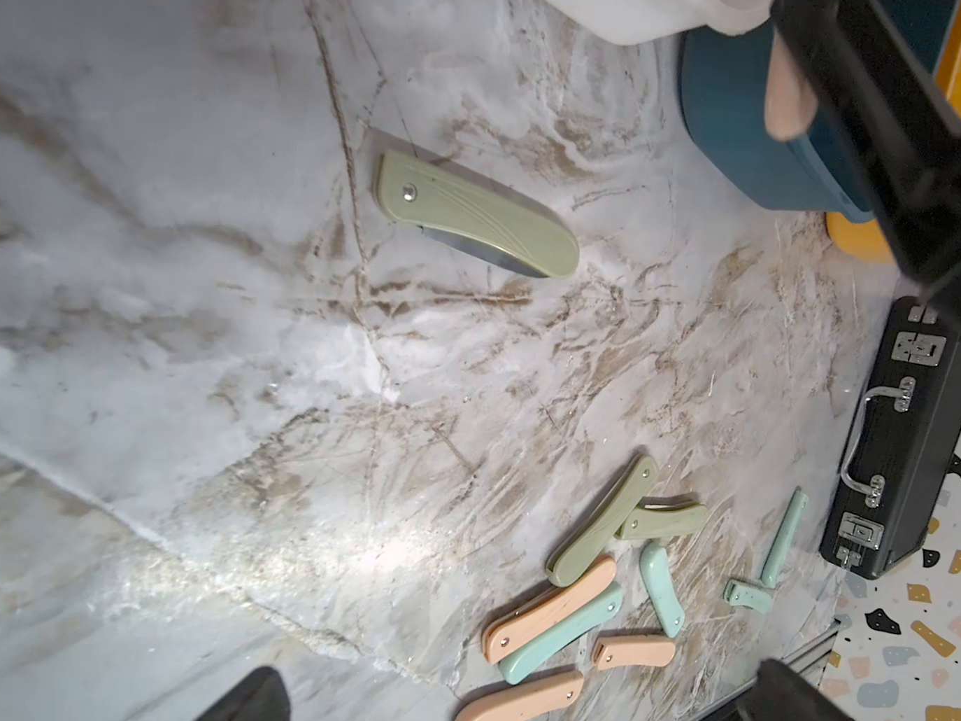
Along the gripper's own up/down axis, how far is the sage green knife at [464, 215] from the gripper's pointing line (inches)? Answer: 2.8 inches up
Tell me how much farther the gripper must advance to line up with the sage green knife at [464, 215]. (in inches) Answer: Approx. 5.6 inches
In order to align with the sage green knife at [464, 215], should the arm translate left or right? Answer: Left
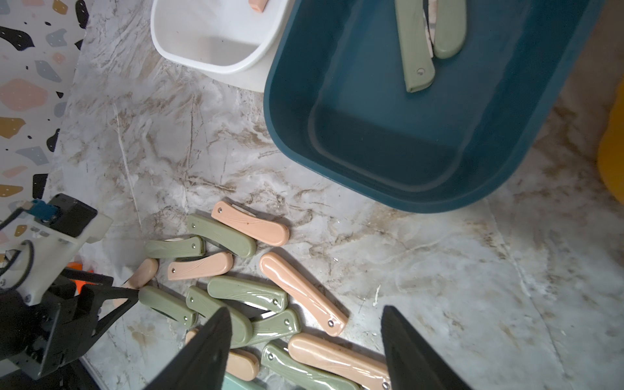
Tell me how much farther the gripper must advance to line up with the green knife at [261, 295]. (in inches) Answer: Approx. 3.6 inches
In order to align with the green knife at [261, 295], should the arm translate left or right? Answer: Left
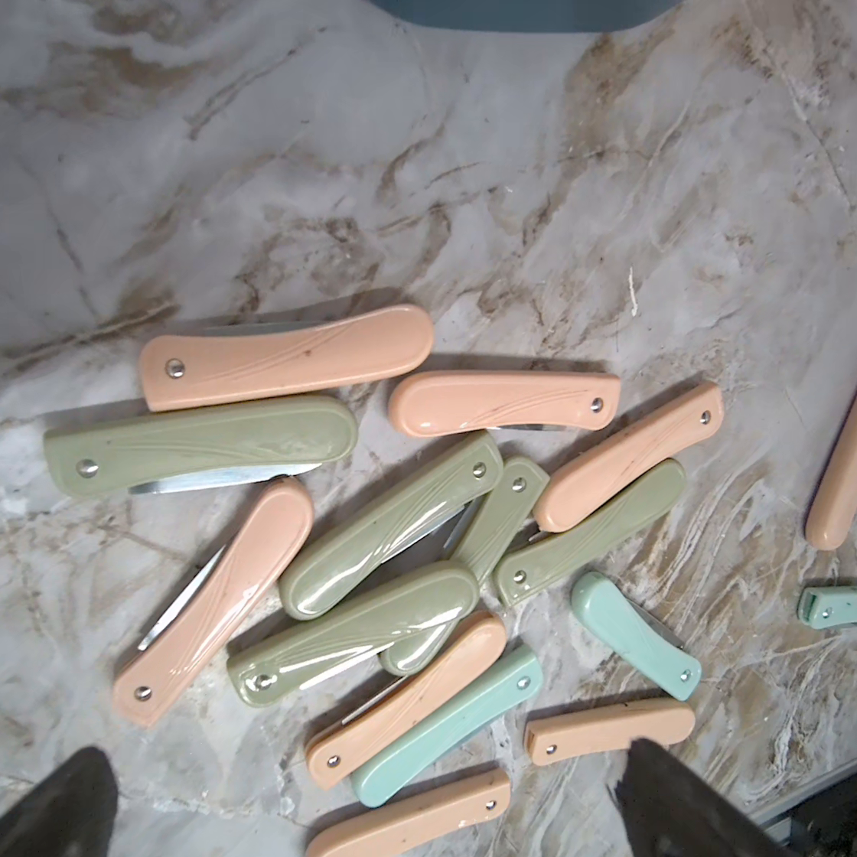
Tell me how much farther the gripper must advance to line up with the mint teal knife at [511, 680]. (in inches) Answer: Approx. 4.0 inches
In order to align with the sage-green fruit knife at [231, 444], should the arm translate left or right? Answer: Left
